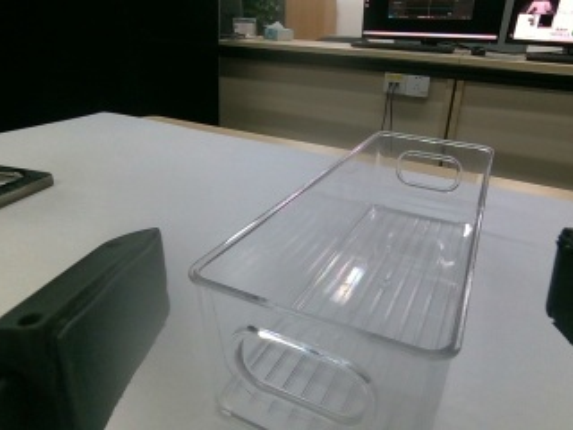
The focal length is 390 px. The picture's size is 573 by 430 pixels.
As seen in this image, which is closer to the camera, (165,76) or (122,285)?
(122,285)

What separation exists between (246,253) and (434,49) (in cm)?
168.4

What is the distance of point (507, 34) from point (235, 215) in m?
1.654

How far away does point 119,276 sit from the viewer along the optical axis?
0.069 meters

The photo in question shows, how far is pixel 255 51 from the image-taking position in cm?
145.5

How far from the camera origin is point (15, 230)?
330 mm

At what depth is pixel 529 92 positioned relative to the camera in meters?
1.283

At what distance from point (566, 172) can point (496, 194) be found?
122.8 centimetres

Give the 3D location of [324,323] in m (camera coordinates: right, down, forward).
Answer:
(0.013, 0.035, 0.125)

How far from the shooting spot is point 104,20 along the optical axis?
1314 millimetres

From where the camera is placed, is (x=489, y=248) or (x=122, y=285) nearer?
(x=122, y=285)

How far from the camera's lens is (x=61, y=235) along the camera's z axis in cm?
32.2

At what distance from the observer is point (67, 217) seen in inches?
13.86

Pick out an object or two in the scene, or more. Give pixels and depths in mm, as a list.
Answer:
- bin [285,201]: 202 mm

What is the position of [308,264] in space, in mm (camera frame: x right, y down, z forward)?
(15, 32, 251)

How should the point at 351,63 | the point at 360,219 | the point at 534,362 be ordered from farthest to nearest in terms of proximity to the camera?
the point at 351,63
the point at 360,219
the point at 534,362

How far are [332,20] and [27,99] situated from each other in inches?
133.25

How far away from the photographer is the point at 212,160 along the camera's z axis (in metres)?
0.492
